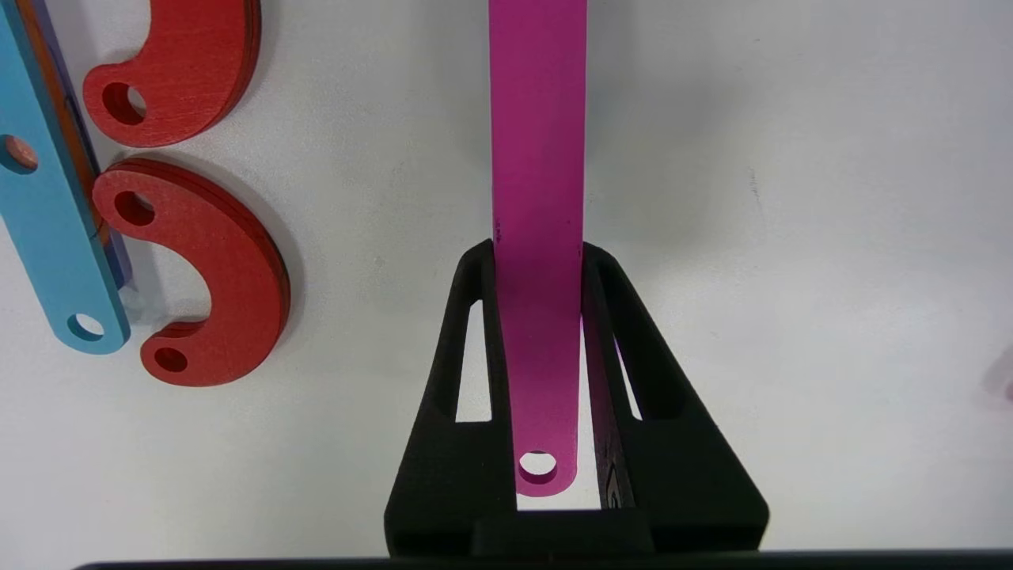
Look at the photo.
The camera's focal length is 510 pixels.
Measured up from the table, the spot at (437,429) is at 2.9 inches.
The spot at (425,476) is 3.3 inches above the table.
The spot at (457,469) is 3.2 inches above the table.
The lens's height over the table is 5.2 inches.
